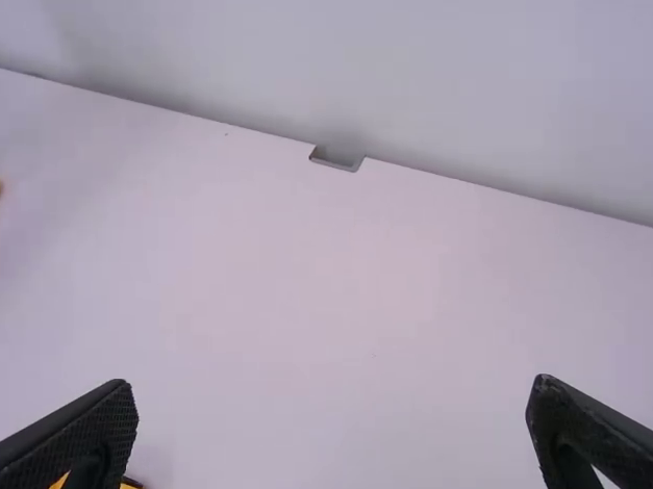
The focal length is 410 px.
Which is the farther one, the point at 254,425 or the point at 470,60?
the point at 470,60

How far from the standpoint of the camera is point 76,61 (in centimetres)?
62.9

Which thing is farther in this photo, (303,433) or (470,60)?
(470,60)

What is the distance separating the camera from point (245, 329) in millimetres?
374

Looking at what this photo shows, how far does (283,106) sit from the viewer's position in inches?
20.92

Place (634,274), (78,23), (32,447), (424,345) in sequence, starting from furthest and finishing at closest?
(78,23)
(634,274)
(424,345)
(32,447)

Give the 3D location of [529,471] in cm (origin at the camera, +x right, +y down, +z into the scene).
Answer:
(14.9, 16.7, 29.3)

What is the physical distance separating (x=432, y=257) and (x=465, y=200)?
90 millimetres

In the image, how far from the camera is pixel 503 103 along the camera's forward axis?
41.2 cm

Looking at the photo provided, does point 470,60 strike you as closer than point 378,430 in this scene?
No

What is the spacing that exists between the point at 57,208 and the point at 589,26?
569 millimetres

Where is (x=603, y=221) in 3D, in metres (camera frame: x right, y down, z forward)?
(0.294, -0.025, 0.430)

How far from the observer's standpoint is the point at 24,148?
55.1 centimetres

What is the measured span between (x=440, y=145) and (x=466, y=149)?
1.18 inches

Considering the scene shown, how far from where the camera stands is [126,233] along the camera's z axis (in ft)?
1.479

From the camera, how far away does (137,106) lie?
599 millimetres

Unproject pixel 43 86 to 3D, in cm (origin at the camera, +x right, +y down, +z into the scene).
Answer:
(-44.8, -25.0, 64.4)

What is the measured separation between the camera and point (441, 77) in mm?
418

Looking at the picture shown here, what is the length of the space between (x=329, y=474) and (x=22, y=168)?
53.2cm

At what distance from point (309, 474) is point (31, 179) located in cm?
48.9

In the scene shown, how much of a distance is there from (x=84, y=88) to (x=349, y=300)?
0.594 metres

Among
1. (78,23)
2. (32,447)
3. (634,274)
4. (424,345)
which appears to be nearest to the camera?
(32,447)

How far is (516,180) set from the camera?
47.3 centimetres
